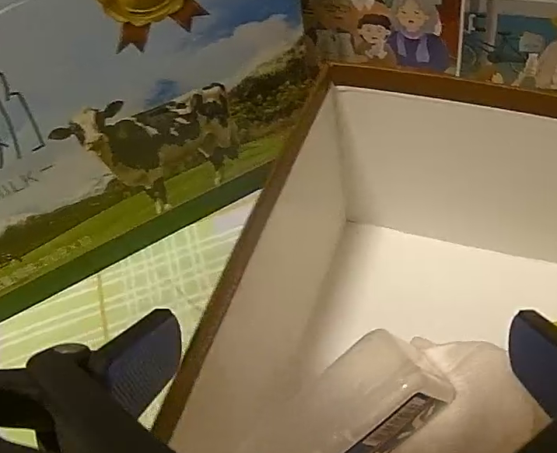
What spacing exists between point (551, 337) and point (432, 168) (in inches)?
6.57

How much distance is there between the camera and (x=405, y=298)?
30.4 centimetres

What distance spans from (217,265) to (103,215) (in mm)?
72

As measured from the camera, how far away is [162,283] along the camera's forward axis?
33.5 cm

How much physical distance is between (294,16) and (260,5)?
22 mm

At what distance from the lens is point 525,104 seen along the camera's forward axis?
22.4 cm

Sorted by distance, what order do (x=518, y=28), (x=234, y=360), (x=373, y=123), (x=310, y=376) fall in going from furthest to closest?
1. (x=518, y=28)
2. (x=310, y=376)
3. (x=373, y=123)
4. (x=234, y=360)

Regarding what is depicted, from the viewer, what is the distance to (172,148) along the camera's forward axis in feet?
1.00

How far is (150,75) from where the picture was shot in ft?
0.87

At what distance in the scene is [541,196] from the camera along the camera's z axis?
261mm

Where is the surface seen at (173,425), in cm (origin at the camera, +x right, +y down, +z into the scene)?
(-3.4, 6.2, 17.2)

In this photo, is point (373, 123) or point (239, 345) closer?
point (239, 345)

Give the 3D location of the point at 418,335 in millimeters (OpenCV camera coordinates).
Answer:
(71, 57, 291)

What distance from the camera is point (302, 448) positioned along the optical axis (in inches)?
8.10

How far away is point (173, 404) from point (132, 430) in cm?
10.4

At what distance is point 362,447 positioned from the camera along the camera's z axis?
20.5cm

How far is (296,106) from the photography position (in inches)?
12.88

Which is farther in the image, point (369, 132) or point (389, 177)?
point (389, 177)

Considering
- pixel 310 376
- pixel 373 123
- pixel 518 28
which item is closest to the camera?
pixel 373 123

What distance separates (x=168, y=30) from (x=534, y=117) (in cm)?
16.7

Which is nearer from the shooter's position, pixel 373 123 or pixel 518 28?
pixel 373 123

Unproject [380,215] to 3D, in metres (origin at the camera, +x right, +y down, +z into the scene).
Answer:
(0.057, -0.006, 0.321)

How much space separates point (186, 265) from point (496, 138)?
190mm
